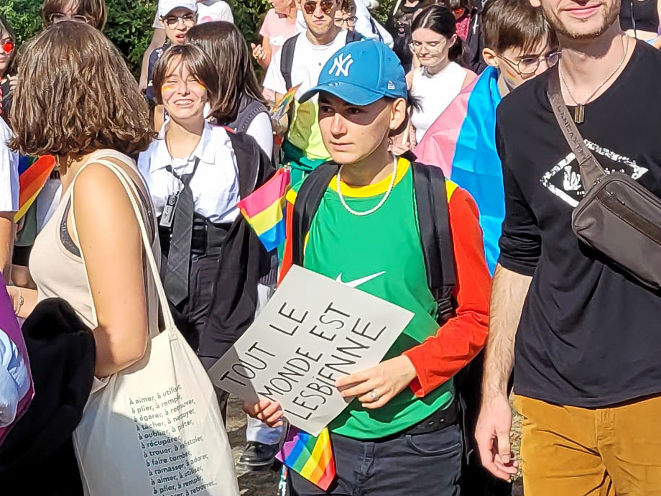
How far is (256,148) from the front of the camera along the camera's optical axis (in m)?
6.06

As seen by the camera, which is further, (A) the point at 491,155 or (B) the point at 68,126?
(A) the point at 491,155

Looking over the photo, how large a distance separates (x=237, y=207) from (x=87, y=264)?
83.5 inches

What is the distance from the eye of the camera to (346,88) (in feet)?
13.8

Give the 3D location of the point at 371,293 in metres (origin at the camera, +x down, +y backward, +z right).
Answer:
(0.13, -4.18, 0.11)

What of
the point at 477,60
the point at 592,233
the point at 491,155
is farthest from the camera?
the point at 477,60

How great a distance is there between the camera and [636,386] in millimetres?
3659

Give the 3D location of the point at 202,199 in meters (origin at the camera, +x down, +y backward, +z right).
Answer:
(-0.19, -5.92, -0.50)

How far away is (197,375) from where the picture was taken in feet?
12.5

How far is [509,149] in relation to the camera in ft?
12.6

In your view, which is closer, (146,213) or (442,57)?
(146,213)

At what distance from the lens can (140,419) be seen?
3.68 metres

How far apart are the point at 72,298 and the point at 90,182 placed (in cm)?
32

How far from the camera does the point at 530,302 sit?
12.7ft

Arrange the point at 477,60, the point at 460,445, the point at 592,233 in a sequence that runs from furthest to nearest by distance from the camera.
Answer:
the point at 477,60 > the point at 460,445 > the point at 592,233

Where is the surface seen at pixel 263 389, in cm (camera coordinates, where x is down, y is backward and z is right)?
(41, -434, -19)

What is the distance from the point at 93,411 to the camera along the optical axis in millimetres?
3649

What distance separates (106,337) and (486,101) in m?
2.53

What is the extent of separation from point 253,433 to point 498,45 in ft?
7.03

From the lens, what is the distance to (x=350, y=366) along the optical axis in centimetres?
414

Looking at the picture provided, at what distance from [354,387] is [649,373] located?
0.83 meters

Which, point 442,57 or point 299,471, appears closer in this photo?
point 299,471

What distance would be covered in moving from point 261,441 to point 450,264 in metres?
3.02
